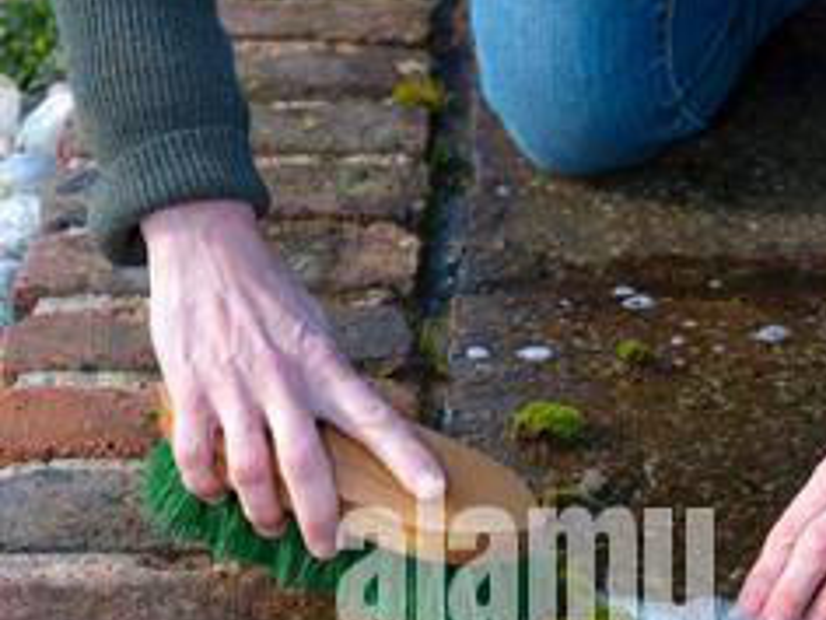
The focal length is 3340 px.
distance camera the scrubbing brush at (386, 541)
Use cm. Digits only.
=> 163
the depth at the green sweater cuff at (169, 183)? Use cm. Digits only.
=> 168
